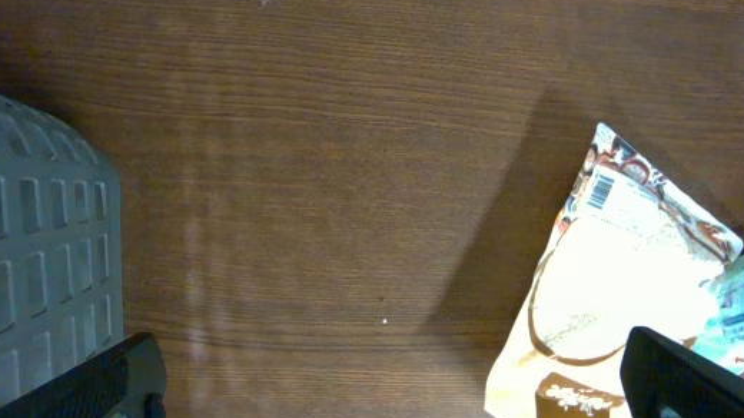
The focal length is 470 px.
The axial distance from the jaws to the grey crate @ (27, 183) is 4.8 in.
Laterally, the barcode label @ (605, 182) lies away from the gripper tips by 5.8 in to the right.
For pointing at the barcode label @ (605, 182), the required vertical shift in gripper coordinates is down.
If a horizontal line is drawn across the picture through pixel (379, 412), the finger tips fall above it.
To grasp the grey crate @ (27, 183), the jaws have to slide left.
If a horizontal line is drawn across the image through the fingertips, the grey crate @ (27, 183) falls above it.
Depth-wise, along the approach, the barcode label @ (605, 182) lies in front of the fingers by 8.8 in.
